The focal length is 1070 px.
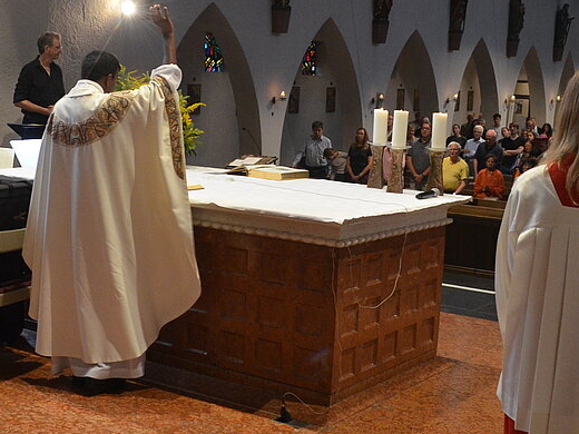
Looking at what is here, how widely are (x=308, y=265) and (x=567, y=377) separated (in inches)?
81.3

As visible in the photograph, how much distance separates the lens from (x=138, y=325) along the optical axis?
5168 millimetres

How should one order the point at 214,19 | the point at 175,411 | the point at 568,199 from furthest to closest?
the point at 214,19
the point at 175,411
the point at 568,199

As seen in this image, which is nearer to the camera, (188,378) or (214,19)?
(188,378)

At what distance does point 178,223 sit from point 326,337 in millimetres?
903

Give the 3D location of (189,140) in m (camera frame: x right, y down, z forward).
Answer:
(-0.64, -0.49, 6.89)

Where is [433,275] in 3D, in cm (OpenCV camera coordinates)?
(77, 32, 584)

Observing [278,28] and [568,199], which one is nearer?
[568,199]

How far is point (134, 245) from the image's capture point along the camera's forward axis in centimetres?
519

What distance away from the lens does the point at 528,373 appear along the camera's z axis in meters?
3.20

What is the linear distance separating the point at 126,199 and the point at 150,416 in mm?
1049

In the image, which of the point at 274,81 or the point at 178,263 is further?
the point at 274,81

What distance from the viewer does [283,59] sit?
15666mm

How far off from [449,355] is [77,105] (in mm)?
2629

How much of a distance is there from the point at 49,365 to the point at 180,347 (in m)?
0.71

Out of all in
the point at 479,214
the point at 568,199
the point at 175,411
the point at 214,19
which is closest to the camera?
the point at 568,199

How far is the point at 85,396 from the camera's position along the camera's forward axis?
510cm

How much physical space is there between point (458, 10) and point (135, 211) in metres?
16.0

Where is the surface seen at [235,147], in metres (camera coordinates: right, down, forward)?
(-0.83, -1.06, 16.28)

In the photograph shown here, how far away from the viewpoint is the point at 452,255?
388 inches

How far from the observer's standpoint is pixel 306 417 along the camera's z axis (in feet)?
16.1

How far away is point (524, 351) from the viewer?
10.6ft

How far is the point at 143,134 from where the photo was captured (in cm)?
519
